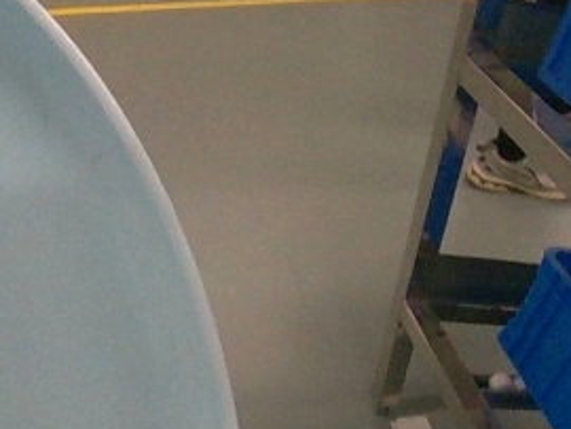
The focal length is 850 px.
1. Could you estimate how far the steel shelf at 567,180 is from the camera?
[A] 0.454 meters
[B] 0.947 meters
B
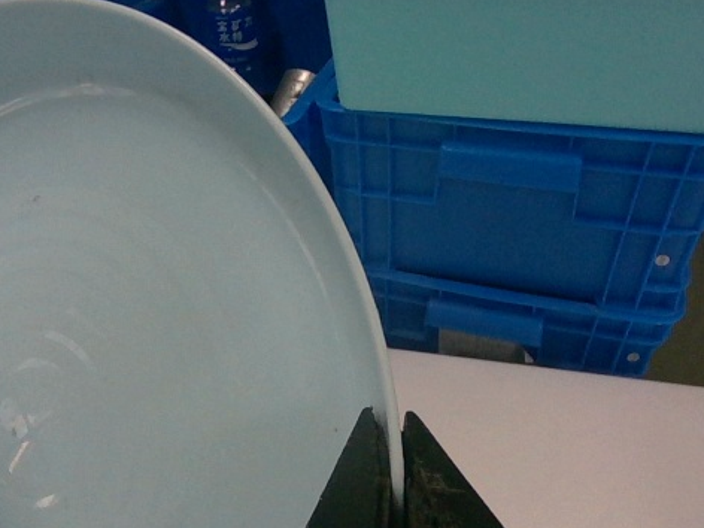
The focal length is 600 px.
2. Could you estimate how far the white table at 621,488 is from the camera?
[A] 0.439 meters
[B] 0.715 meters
A
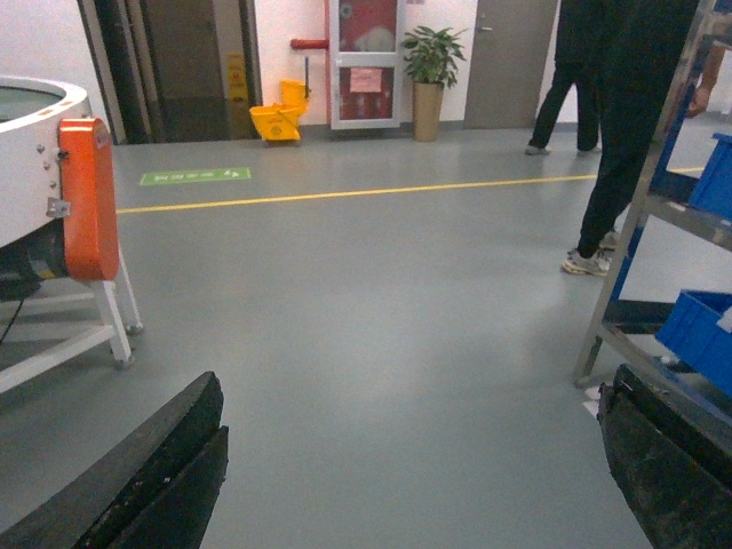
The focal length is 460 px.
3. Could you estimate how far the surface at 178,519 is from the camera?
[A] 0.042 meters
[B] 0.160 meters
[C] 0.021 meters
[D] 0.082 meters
D
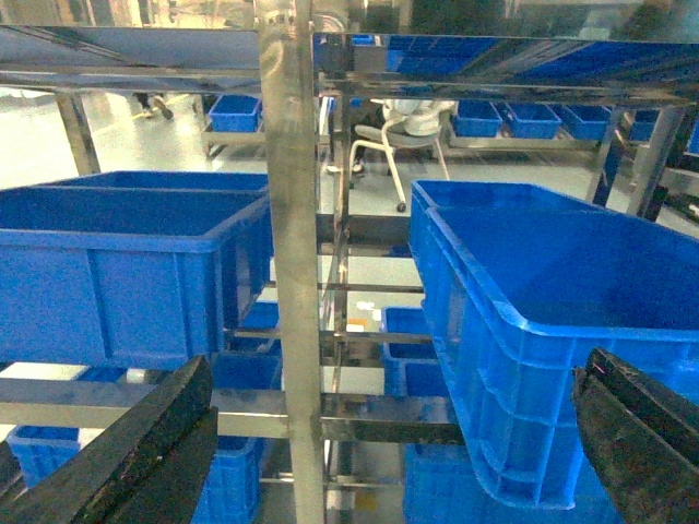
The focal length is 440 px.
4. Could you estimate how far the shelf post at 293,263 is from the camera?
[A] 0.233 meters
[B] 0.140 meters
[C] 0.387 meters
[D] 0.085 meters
C
